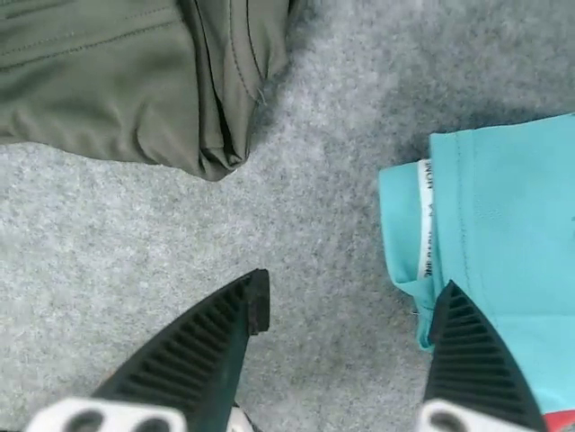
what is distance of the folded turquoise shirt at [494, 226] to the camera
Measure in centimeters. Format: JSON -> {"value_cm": 17.6}
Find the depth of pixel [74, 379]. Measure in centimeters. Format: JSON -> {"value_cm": 26.9}
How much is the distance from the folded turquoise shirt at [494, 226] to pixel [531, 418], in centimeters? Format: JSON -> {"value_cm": 11.5}
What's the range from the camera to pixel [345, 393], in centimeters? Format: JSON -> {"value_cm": 27.1}
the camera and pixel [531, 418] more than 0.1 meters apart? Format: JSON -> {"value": false}
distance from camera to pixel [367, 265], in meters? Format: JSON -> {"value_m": 0.243}
